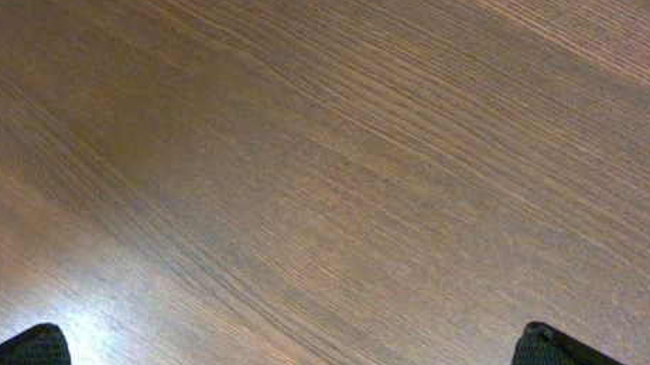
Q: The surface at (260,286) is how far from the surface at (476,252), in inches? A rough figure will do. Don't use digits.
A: six inches
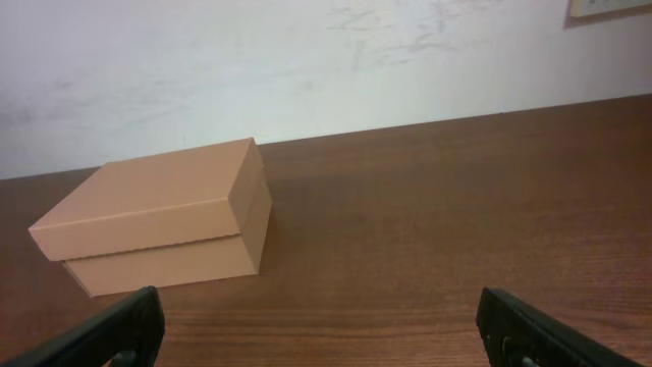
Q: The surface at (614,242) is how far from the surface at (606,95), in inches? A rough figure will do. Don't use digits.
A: fifteen inches
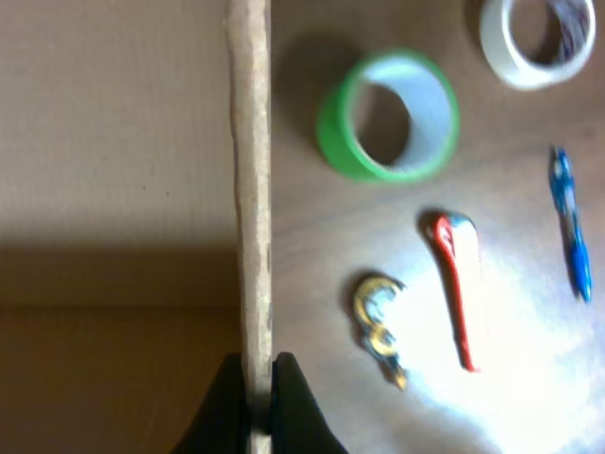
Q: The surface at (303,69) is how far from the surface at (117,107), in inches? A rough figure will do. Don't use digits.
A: eight inches
